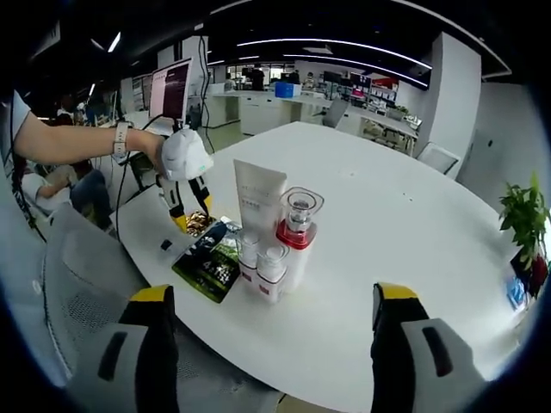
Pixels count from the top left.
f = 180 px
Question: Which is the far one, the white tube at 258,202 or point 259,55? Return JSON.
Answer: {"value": "point 259,55"}

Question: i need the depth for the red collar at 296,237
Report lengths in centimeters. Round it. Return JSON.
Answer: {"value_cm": 18}

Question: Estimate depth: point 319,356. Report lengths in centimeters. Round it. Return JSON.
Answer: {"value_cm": 17}

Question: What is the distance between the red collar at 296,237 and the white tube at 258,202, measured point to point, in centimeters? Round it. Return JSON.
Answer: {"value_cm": 5}

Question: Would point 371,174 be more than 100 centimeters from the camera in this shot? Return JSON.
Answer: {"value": false}

